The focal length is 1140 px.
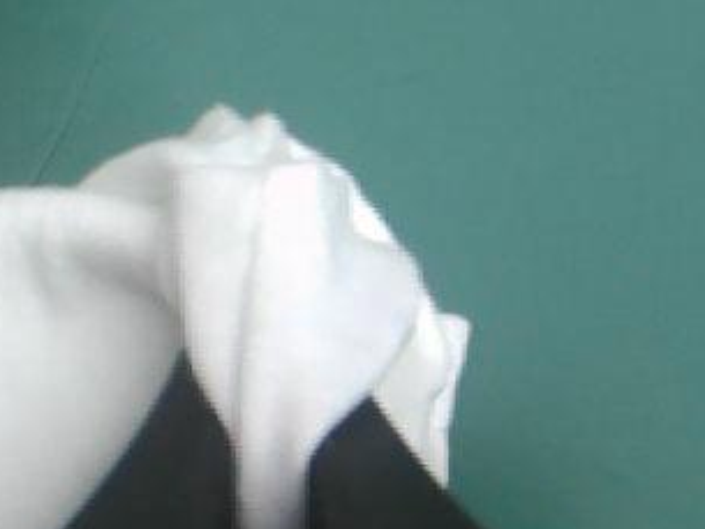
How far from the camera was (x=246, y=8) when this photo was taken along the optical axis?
180 millimetres

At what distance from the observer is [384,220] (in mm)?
180

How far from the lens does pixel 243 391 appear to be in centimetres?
10.5

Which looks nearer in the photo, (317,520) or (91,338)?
(317,520)

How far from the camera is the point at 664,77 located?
18.8 centimetres

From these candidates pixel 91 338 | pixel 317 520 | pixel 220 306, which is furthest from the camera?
pixel 91 338

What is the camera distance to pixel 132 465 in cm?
9.4

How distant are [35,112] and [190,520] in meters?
0.10

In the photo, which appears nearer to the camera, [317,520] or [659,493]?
[317,520]

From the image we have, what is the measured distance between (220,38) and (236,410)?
0.09 m

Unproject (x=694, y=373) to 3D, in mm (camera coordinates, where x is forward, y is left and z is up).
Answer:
(185, -52, -16)

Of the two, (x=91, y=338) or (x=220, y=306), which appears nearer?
(x=220, y=306)

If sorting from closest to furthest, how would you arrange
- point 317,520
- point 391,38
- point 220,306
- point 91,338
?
point 317,520
point 220,306
point 91,338
point 391,38

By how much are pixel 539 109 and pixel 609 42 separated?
16 millimetres

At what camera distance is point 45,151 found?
174mm

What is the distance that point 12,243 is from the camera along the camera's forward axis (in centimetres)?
15.1

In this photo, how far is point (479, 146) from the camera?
7.21 inches

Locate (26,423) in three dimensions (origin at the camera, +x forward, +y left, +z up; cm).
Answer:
(15.1, 4.3, -2.1)

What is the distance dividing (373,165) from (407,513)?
0.323 ft

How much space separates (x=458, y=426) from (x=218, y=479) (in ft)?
0.30

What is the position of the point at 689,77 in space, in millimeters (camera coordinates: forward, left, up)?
(188, -54, 30)

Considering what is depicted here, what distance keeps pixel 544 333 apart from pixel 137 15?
81 mm

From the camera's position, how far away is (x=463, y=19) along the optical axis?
0.18 meters
